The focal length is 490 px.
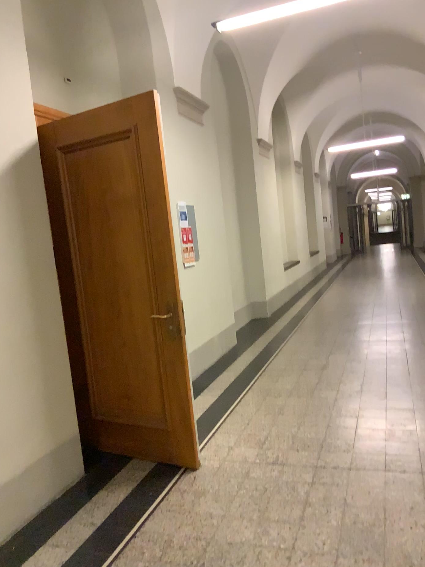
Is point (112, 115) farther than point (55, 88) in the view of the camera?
No

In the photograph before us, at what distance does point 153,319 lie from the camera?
3132 millimetres

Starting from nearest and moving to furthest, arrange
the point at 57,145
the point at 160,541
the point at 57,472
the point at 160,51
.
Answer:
the point at 160,541, the point at 57,472, the point at 57,145, the point at 160,51

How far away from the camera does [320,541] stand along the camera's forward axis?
2.25 metres

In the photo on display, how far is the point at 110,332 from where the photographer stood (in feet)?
11.1

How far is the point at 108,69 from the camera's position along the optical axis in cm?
455

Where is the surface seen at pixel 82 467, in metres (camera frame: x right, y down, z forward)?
(-0.86, 1.22, 3.23)

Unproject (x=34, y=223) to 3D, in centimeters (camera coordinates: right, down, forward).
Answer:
(-107, -36, 293)

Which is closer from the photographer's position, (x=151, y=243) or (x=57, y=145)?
(x=151, y=243)

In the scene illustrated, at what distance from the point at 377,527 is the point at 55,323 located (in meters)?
2.12

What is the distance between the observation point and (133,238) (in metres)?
3.14

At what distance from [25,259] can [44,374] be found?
27.0 inches

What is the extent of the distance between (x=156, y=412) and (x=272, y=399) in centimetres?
126

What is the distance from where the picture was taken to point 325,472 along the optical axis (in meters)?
2.86

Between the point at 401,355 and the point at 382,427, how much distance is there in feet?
5.73

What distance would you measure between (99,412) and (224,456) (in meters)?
1.00

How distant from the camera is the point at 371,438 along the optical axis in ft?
10.6

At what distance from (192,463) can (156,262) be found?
1310mm

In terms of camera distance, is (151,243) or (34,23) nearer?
(151,243)

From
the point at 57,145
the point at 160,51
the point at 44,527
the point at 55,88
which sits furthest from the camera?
the point at 160,51

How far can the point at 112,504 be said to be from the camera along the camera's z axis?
2.76m

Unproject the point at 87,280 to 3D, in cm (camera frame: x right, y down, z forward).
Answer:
(-88, -2, 344)

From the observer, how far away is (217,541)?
7.67 feet
